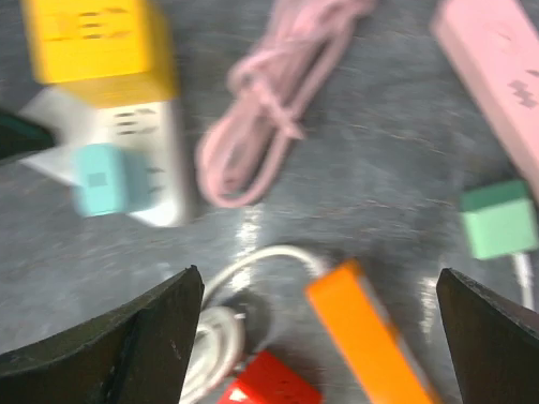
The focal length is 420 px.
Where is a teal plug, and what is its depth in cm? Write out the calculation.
Pixel: (110, 171)
Edges: (107, 143), (114, 213)
Size in the image = √((114 - 107)² + (213 - 143)²) = 70 px
True size ≈ 4.2 cm
Distance from the camera = focal length · true size / size in the image = 420 · 4.2 / 70 = 25.2 cm
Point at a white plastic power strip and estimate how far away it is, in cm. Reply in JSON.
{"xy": [151, 133], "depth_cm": 29.5}
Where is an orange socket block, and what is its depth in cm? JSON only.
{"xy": [349, 310], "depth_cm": 26.1}
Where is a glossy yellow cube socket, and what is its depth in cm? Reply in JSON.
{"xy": [96, 31], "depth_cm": 23.4}
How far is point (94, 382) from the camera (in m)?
0.081
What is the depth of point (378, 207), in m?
0.303
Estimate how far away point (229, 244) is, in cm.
32.2
